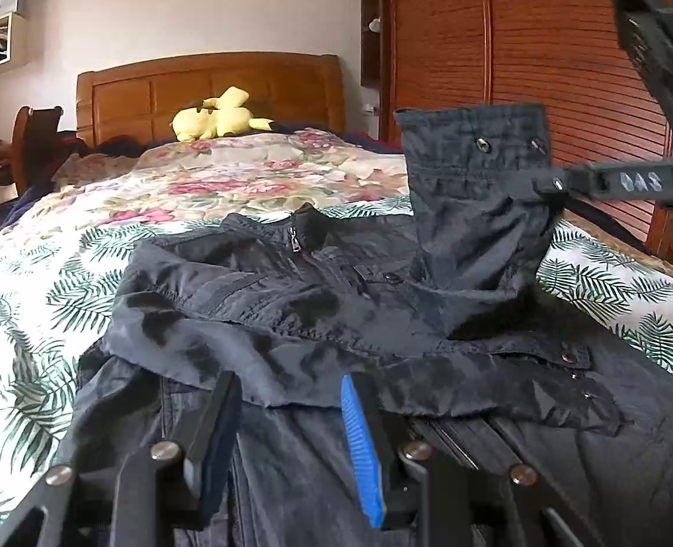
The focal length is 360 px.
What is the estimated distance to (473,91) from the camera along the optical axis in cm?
116.1

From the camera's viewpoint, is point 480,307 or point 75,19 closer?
point 480,307

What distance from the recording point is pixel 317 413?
0.780ft

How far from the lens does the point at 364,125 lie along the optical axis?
214.6cm

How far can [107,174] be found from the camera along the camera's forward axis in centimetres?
119.8

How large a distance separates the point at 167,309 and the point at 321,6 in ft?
7.085

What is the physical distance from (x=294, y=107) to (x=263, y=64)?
0.309 metres

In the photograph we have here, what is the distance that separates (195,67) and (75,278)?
163.3cm

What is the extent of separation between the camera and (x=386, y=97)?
5.573 feet

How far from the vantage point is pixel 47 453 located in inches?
6.64

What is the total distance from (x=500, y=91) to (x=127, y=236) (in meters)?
1.198

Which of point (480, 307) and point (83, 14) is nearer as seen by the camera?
point (480, 307)

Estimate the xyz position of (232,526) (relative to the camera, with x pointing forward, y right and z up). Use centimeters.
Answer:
(14.6, -5.0, -13.0)

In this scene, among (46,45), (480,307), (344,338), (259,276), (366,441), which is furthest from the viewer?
(46,45)

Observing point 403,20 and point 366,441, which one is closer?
point 366,441

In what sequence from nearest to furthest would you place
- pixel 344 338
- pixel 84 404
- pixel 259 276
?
pixel 84 404 < pixel 344 338 < pixel 259 276

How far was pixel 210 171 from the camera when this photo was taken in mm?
1209

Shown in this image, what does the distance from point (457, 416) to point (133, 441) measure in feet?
0.740

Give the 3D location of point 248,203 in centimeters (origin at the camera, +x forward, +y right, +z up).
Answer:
(78.9, -19.6, 16.0)

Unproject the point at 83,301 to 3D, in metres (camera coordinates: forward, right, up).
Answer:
(0.374, -0.319, -0.033)

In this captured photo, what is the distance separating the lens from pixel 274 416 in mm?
233

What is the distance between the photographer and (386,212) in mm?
737

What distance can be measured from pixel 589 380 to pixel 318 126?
184.7 cm
